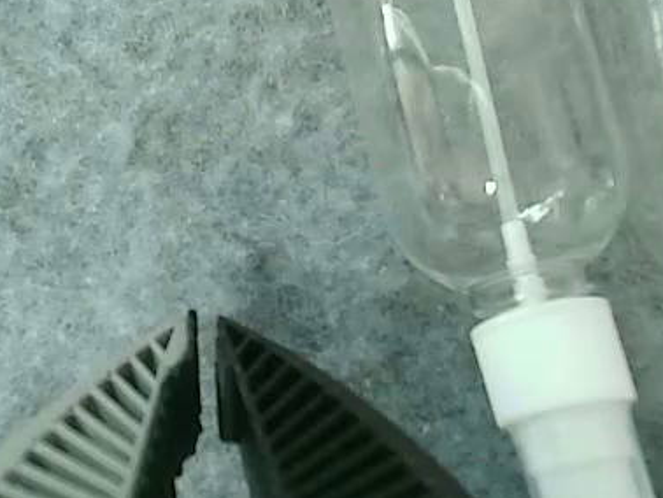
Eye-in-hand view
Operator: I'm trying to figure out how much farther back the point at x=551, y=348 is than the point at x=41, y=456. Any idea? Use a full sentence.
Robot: The difference in camera distance, the point at x=551, y=348 minus the point at x=41, y=456, is 2.8 centimetres.
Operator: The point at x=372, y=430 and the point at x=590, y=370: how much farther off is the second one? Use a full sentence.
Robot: The additional distance from the camera to the point at x=590, y=370, beyond the point at x=372, y=430, is 2.2 centimetres.
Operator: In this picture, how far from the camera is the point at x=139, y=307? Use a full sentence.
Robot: From the viewpoint of this photo, the point at x=139, y=307 is 16.1 centimetres away.
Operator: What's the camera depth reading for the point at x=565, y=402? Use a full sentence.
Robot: As far as I can tell, the point at x=565, y=402 is 12.4 centimetres from the camera.
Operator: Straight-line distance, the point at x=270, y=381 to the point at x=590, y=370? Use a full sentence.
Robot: A straight line from the point at x=270, y=381 to the point at x=590, y=370 would be 5.0 centimetres long.
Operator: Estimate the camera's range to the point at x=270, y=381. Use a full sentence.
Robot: Measured from the camera, the point at x=270, y=381 is 11.8 centimetres away.
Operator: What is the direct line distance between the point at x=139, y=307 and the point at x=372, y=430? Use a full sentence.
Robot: The real-world distance between the point at x=139, y=307 and the point at x=372, y=430 is approximately 7.4 centimetres.
